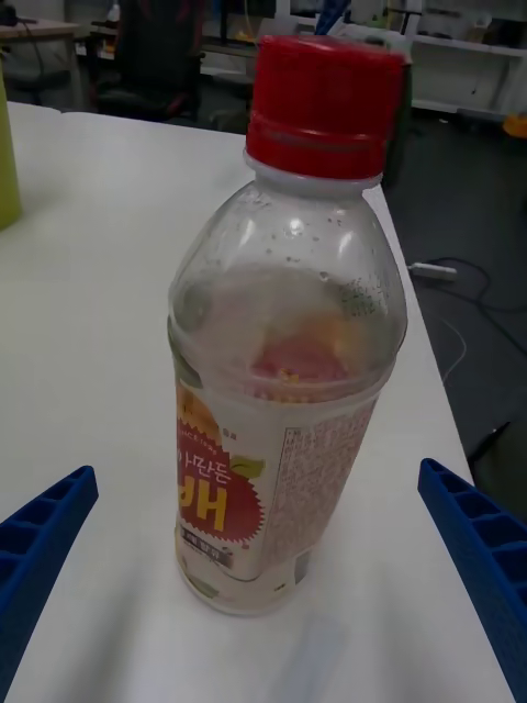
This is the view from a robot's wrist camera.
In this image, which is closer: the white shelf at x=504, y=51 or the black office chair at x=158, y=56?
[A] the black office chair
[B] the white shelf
[A]
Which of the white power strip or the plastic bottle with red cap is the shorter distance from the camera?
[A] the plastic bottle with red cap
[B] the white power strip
[A]
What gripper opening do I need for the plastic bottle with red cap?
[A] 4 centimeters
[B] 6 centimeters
[B]
